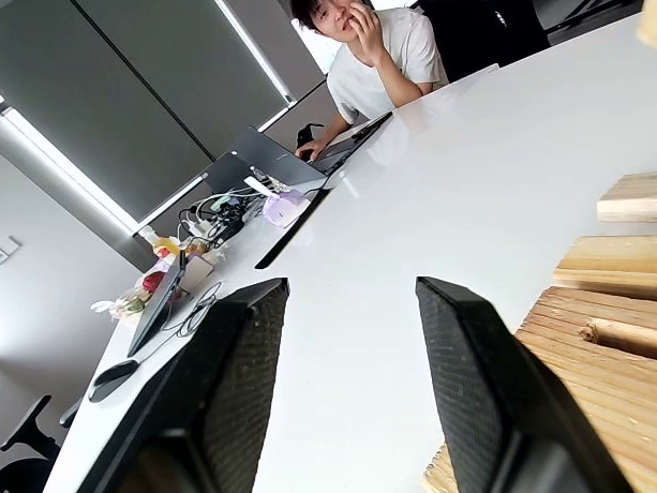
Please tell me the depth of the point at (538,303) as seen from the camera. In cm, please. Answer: 18.7 cm.
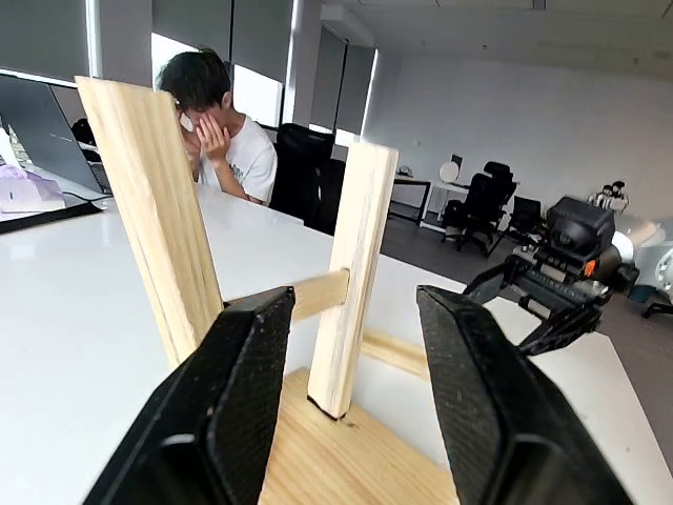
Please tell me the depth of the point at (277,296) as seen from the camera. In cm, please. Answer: 8.8 cm.
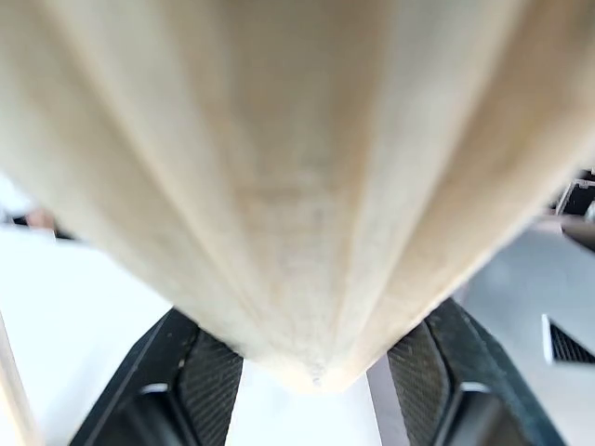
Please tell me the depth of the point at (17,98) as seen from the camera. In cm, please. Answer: 3.2 cm.
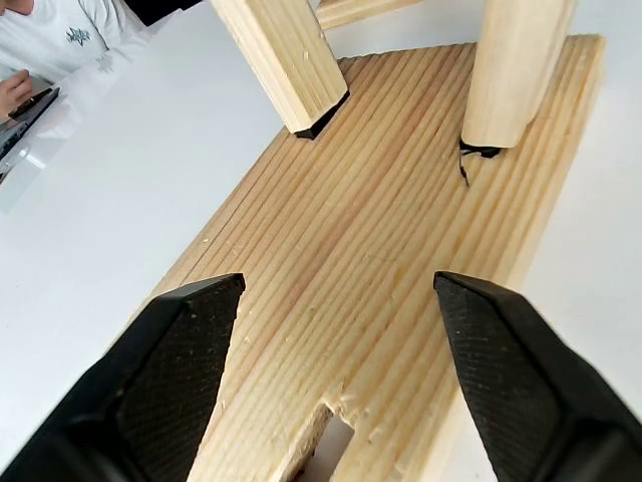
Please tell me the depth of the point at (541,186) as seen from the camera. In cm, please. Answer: 11.9 cm.
